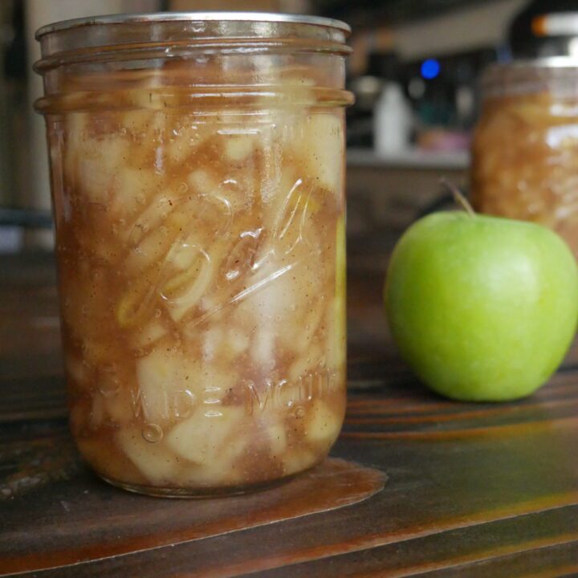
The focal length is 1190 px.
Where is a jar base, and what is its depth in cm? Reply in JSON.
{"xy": [201, 491], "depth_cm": 32.1}
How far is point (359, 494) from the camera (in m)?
0.324
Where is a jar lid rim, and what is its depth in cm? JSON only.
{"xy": [193, 18], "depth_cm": 30.0}
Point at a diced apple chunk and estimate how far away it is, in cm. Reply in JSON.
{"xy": [209, 436], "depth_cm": 31.8}
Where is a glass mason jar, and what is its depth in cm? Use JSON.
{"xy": [201, 242], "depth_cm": 31.3}
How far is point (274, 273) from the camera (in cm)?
31.9
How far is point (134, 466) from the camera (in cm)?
32.2
